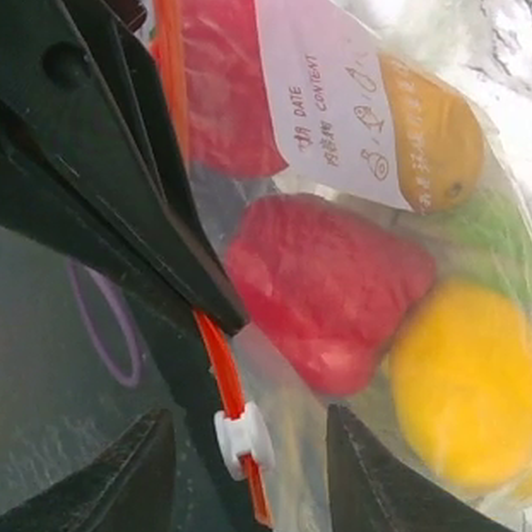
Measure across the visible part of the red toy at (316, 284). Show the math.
Real size ≈ 7.2 cm
Endpoints: (237, 233), (391, 334)
Size in the image = √((391 - 237)² + (334 - 233)²) = 184 px
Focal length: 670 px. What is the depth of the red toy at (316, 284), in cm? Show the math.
Depth = focal length · real size / size in the image = 670 · 7.2 / 184 = 26.2 cm
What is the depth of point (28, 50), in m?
0.113
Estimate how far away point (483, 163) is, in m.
0.272
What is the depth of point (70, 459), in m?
0.567
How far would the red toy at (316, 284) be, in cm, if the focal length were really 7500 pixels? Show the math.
Depth = focal length · real size / size in the image = 7500 · 7.2 / 184 = 293.5 cm
